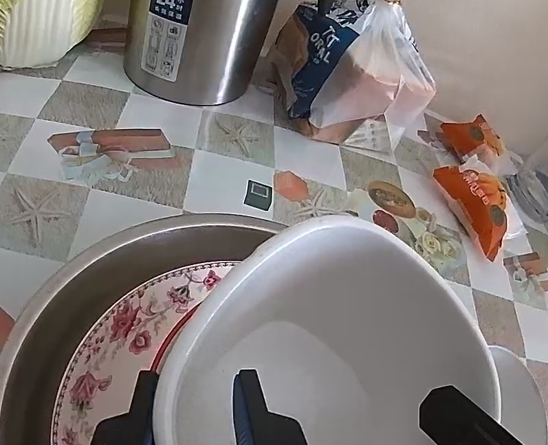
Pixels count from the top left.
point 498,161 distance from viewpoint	45.7 cm.
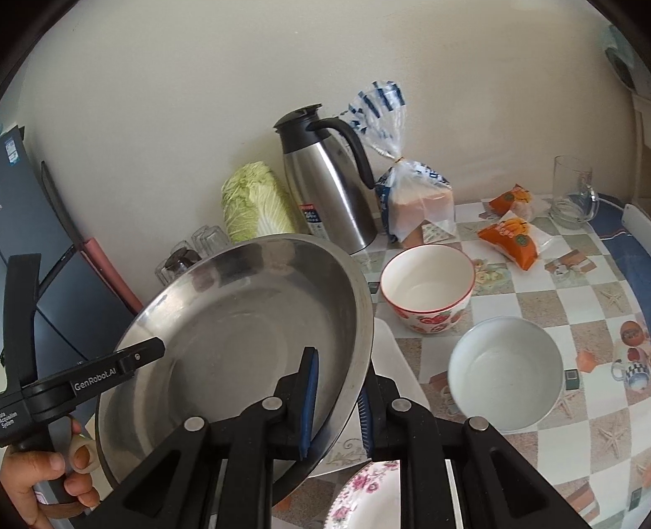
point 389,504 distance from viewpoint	14.6 cm.
